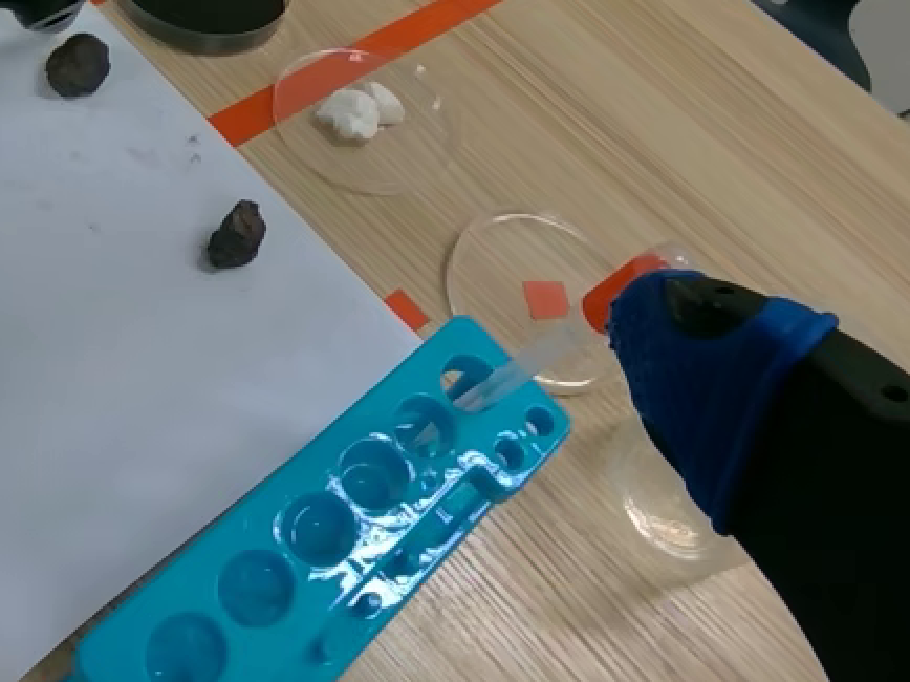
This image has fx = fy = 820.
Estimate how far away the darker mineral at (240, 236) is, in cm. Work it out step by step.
Physical span ≈ 2.8 cm
Endpoints: (215, 268), (259, 214)
Apparent span = √((259 − 215)² + (268 − 214)²) = 70 px
Depth = focal length × physical span / apparent span = 820 × 2.8 / 70 = 32.8 cm
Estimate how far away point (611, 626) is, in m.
0.301
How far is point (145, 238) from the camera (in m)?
0.330
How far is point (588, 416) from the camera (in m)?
0.346
